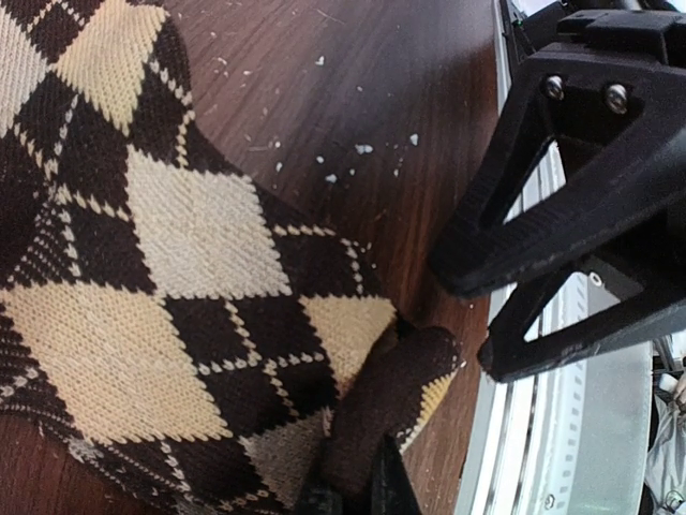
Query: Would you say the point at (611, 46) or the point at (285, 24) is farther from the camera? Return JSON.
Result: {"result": "point at (285, 24)"}
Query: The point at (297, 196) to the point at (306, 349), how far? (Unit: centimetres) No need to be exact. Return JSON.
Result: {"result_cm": 5}
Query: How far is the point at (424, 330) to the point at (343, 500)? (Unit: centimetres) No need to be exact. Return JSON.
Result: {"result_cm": 5}
